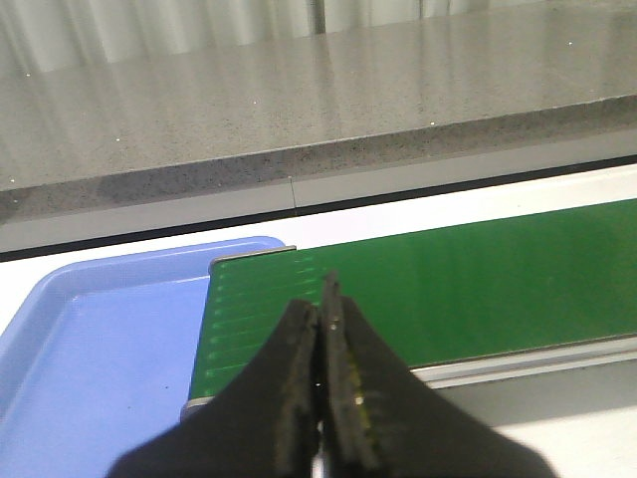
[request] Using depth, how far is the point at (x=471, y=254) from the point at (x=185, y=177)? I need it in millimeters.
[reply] Looks like 346 millimetres.
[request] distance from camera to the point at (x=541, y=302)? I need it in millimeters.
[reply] It's roughly 345 millimetres from the lens.
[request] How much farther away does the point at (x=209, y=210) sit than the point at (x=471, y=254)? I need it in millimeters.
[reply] 213 millimetres more distance.
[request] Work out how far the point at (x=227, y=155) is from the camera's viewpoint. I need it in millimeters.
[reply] Maybe 576 millimetres.
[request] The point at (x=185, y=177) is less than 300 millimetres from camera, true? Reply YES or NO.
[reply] NO.
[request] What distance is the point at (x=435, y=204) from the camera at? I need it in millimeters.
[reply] Estimated at 608 millimetres.
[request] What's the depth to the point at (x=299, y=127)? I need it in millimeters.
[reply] Somewhere near 627 millimetres.
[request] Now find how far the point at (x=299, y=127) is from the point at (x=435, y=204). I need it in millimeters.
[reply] Approximately 198 millimetres.
